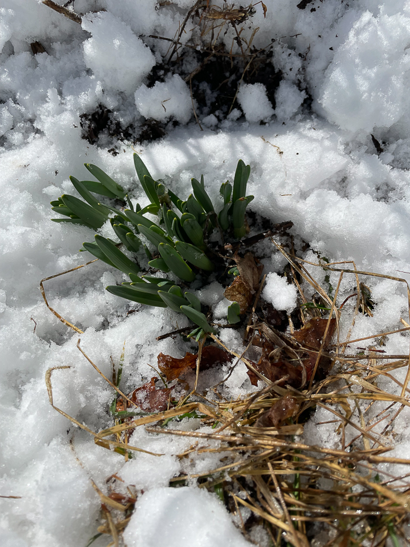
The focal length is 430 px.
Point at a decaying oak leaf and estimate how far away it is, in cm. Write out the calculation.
Pixel: (190, 362)
Edges: (159, 368), (230, 354)
Size in the image = sqrt((230 - 159)^2 + (368 - 354)^2) = 72 px
True size ≈ 6.9 cm
Depth = focal length * true size / size in the image = 430 * 6.9 / 72 = 41.2 cm
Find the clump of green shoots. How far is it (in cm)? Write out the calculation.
Pixel: (163, 234)
Edges: (53, 201), (237, 271)
Size in the image = sqrt((237 - 53)^2 + (271 - 201)^2) = 197 px
True size ≈ 19.6 cm
Depth = focal length * true size / size in the image = 430 * 19.6 / 197 = 42.8 cm
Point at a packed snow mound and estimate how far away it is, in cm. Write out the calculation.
Pixel: (115, 53)
Edges: (89, 14), (137, 85)
Size in the image = sqrt((137 - 89)^2 + (85 - 14)^2) = 86 px
True size ≈ 9.6 cm
Depth = focal length * true size / size in the image = 430 * 9.6 / 86 = 48.0 cm
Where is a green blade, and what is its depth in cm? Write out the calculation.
Pixel: (136, 295)
Edges: (106, 286), (166, 304)
Size in the image = sqrt((166 - 106)^2 + (304 - 286)^2) = 63 px
True size ≈ 6.1 cm
Depth = focal length * true size / size in the image = 430 * 6.1 / 63 = 41.6 cm
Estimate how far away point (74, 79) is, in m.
0.512
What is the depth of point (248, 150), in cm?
47.5
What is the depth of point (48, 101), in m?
0.508
